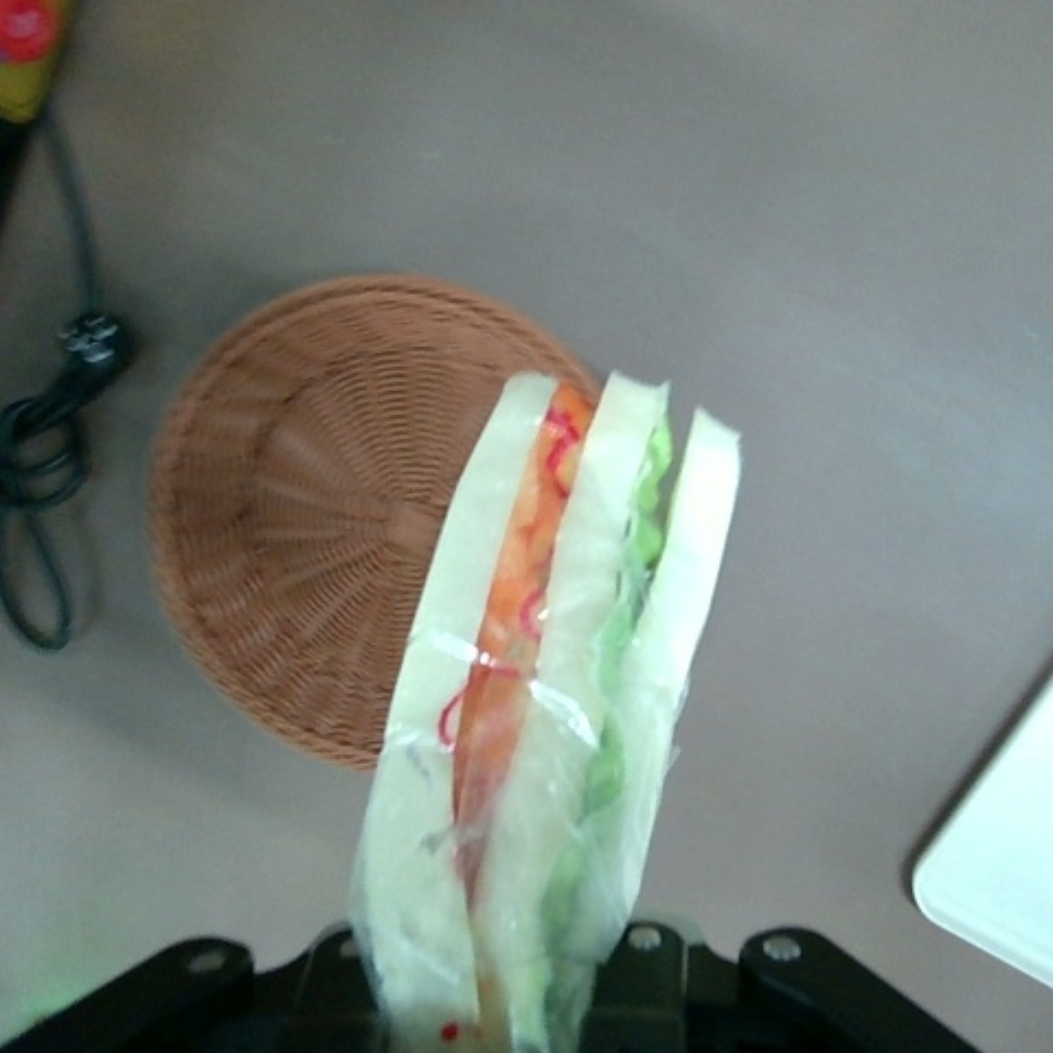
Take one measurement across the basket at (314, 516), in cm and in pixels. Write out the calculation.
True size ≈ 27.5 cm
Edges: (215, 681), (454, 287)
Size in the image = sqrt((454 - 215)^2 + (681 - 287)^2) = 461 px
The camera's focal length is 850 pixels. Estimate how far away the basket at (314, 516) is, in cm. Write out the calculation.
Distance from the camera = focal length * true size / size in the image = 850 * 27.5 / 461 = 50.7 cm
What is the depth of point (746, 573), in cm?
53.7
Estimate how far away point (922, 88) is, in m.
0.48
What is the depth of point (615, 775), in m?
0.12
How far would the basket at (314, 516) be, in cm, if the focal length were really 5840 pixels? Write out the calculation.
Distance from the camera = focal length * true size / size in the image = 5840 * 27.5 / 461 = 348.4 cm
